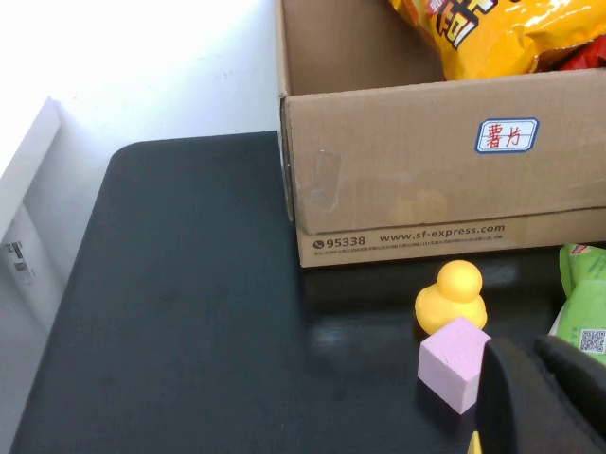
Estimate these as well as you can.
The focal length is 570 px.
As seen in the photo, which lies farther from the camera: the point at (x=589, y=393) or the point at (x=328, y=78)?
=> the point at (x=328, y=78)
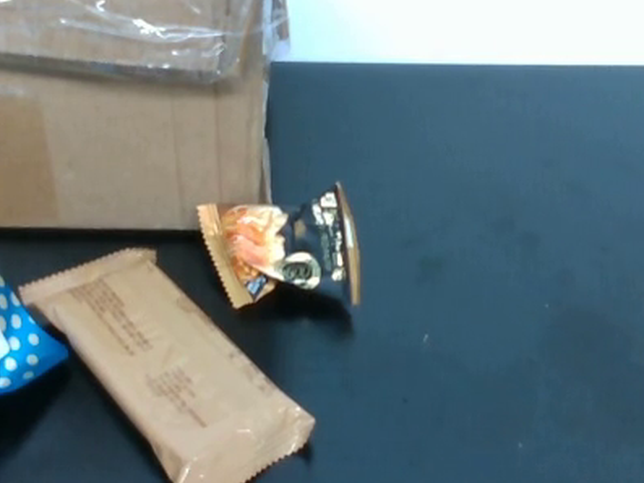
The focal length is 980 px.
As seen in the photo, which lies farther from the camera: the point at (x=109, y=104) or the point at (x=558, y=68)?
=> the point at (x=558, y=68)
